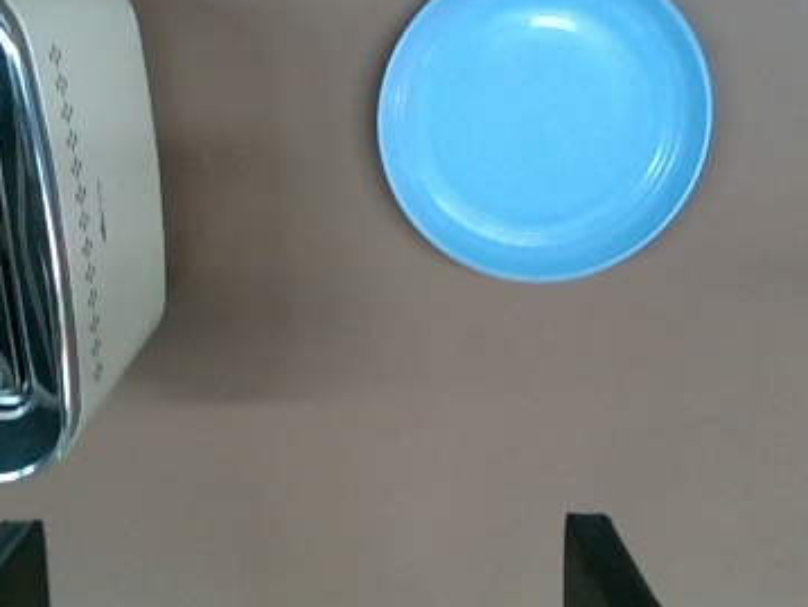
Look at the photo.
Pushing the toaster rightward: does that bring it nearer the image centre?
Yes.
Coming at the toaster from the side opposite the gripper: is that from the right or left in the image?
Left.
